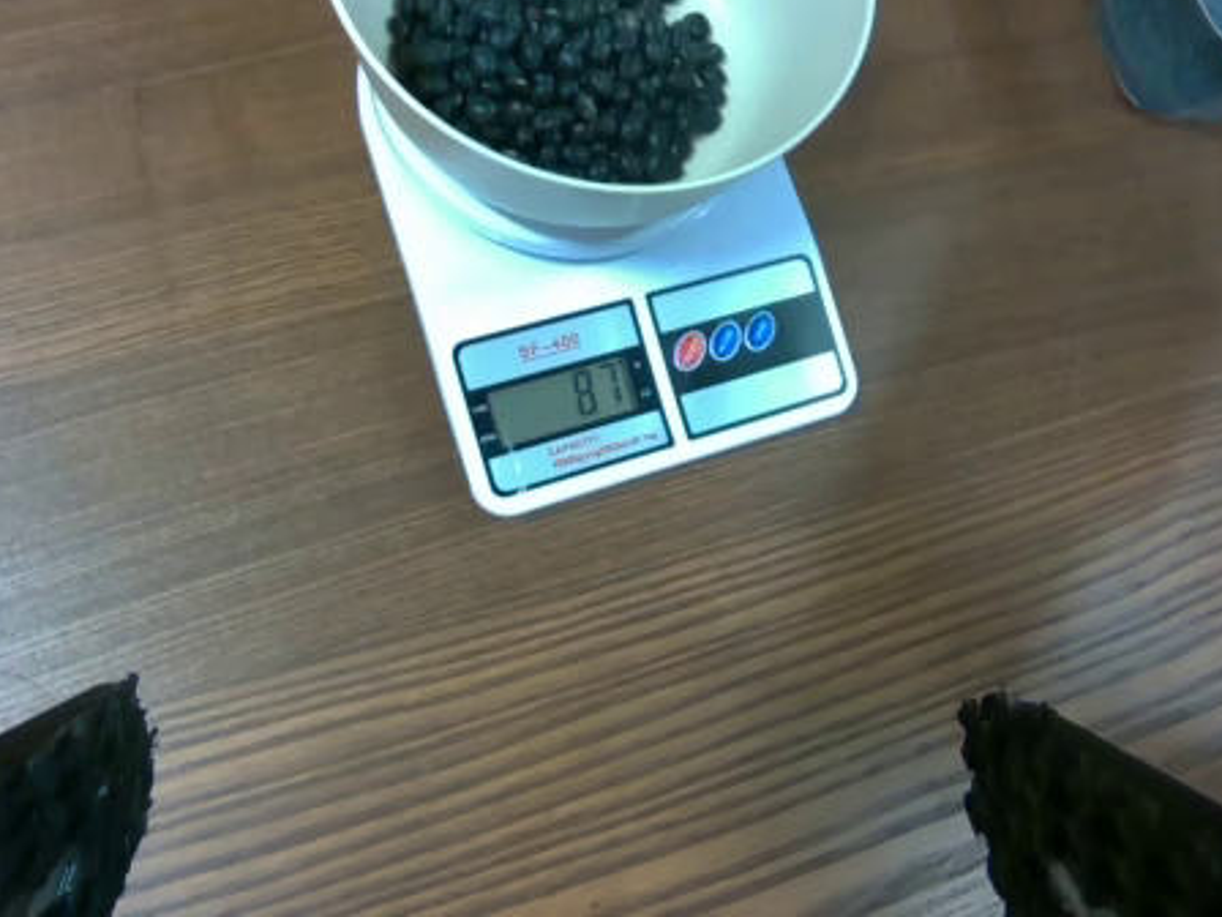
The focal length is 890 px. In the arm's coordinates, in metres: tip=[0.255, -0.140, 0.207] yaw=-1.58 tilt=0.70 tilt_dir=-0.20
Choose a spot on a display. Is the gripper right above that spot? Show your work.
Display: at (563, 402)
Spot straight below the gripper: (474, 665)
Error right in the picture ~ 0.027 m
Error up in the picture ~ 0.090 m
Picture right, in the arm's axes = (cos(yaw), sin(yaw)) = (cos(-1.58), sin(-1.58)) = (-0.009, -1.000)
Picture up, in the arm's axes = (-sin(yaw), cos(yaw)) = (1.000, -0.009)
Move = error right * picture right + error up * picture up = 0.027 * (-0.009, -1.000) + 0.090 * (1.000, -0.009) = (0.090, -0.028) m
New position = tip + move = (0.255, -0.140) + (0.090, -0.028) = (0.345, -0.168) m
Length of the move = sqrt(0.090**2 + (-0.028)**2) = 0.094 m
Lined up (within 0.02 m)? 0.094 >= 0.02, so no
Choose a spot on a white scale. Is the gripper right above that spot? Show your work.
White scale: at (642, 347)
Spot straight below the gripper: (474, 665)
Error right in the picture ~ 0.055 m
Error up in the picture ~ 0.112 m
Picture right, in the arm's axes = (cos(yaw), sin(yaw)) = (cos(-1.58), sin(-1.58)) = (-0.009, -1.000)
Picture up, in the arm's axes = (-sin(yaw), cos(yaw)) = (1.000, -0.009)
Move = error right * picture right + error up * picture up = 0.055 * (-0.009, -1.000) + 0.112 * (1.000, -0.009) = (0.112, -0.056) m
New position = tip + move = (0.255, -0.140) + (0.112, -0.056) = (0.367, -0.196) m
Length of the move = sqrt(0.112**2 + (-0.056)**2) = 0.125 m
Lined up (within 0.02 m)? 0.125 >= 0.02, so no
